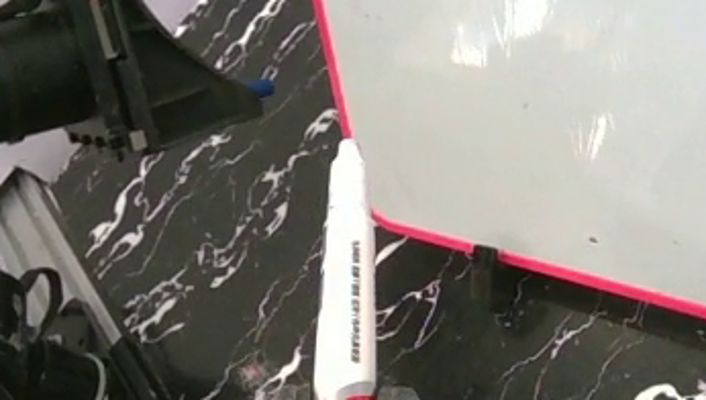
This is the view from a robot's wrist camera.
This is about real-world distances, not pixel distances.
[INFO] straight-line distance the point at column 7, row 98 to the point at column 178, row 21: 424 millimeters
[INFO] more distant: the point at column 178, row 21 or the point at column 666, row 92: the point at column 178, row 21
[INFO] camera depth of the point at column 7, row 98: 426 millimeters
